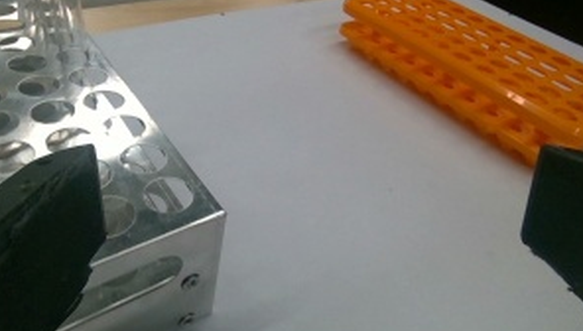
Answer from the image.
camera range to the spot at pixel (245,56) (mm) = 403
the spot at pixel (264,276) camera depth (mm) = 230
the spot at pixel (467,199) or the spot at pixel (190,66) in front = spot at pixel (467,199)
